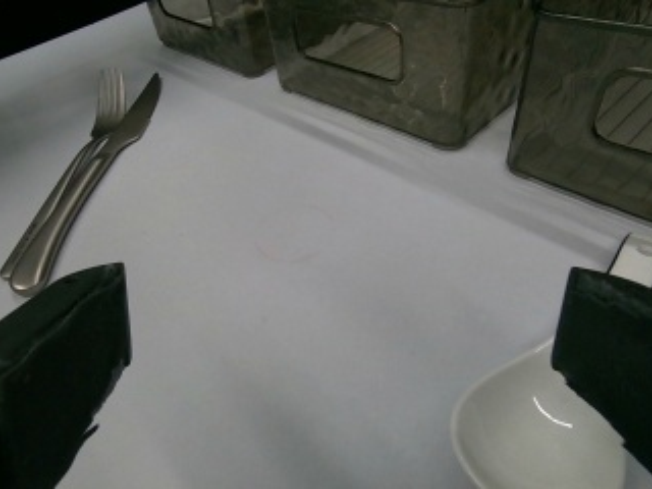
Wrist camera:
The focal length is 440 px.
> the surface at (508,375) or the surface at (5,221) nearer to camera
surface at (508,375)
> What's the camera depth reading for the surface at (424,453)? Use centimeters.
14.1
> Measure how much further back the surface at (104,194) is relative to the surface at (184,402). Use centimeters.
10.0
